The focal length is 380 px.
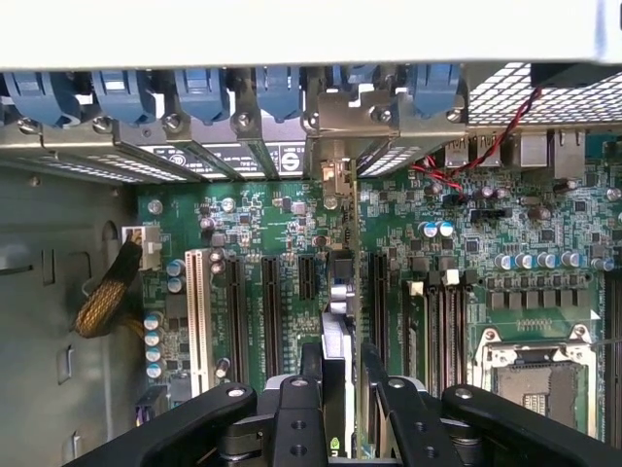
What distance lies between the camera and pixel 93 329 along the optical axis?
0.507 ft

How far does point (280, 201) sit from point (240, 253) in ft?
0.123

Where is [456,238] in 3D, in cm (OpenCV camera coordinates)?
(8.6, 0.1, 22.4)

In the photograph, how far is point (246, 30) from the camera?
0.067 metres

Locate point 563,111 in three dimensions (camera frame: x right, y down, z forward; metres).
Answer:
(0.109, -0.054, 0.163)

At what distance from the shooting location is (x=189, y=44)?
66 millimetres

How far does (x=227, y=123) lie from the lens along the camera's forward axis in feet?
0.362

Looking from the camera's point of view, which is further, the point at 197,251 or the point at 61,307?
the point at 197,251

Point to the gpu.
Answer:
(338, 320)

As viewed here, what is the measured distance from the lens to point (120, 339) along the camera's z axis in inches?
8.08

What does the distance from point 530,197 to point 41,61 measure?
0.238 metres

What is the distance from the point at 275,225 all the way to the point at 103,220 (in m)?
0.090

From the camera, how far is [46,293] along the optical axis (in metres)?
0.150

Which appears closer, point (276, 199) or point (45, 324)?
point (45, 324)

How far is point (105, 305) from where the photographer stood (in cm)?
15.3

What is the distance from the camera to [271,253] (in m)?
0.221

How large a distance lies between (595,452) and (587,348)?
0.188m

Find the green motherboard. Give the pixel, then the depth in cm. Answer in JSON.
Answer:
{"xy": [262, 214], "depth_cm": 22.0}

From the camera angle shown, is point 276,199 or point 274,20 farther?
point 276,199
